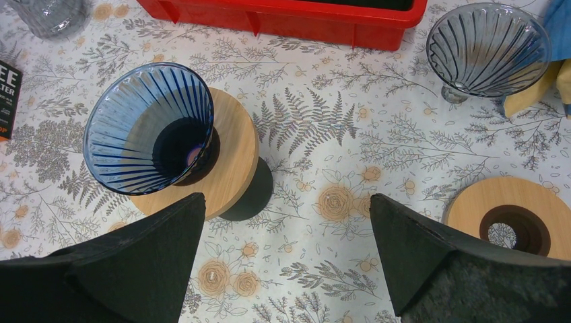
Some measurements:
Q1. Would you say the surface at (499, 146) or the surface at (468, 236) is farther from the camera?
A1. the surface at (499, 146)

Q2. When you look at this photo, can you tell me which of the two, the surface at (532, 116) or the surface at (58, 36), is positioned farther away from the camera that took it?
A2. the surface at (58, 36)

Q3. Find the real distance, not the image one, between the surface at (532, 116) and the surface at (468, 236).
A3. 346 mm

Q4. Where along the depth axis is the surface at (75, 156), counting from the camera?
A4. 438 mm

Q5. Can you estimate how far the surface at (499, 146) is from the surface at (367, 91)?
A5. 166 mm

Q6. How far off is the surface at (510, 153) from whoever took this picture?
A6. 329 mm

Q7. How far do you reckon the surface at (58, 36) is from the surface at (75, 156)?
A7. 253 mm

